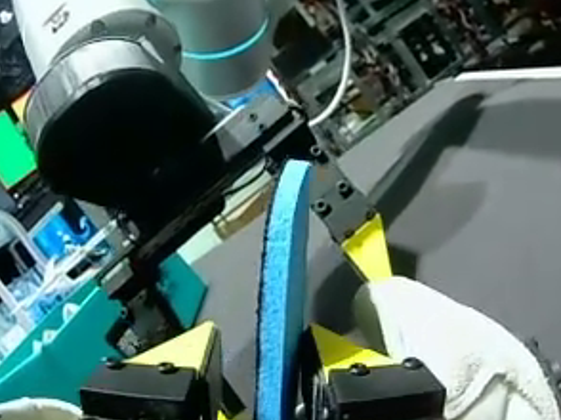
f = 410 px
Measured from the camera, pixel [531, 394] is 8.9 centimetres away.
Along the camera's viewing axis, pixel [428, 83] is 217.5 centimetres out.
As for pixel [88, 266] and pixel [470, 277], the farther away is pixel [88, 266].
The depth of pixel [403, 220] is 41.8 centimetres.
The camera depth at pixel [560, 138] is 31.4 centimetres.
The segment joining pixel [531, 394] and pixel [195, 54] has a length of 35.5 centimetres.
The camera sees pixel [195, 54] at a depth of 34.6 centimetres.
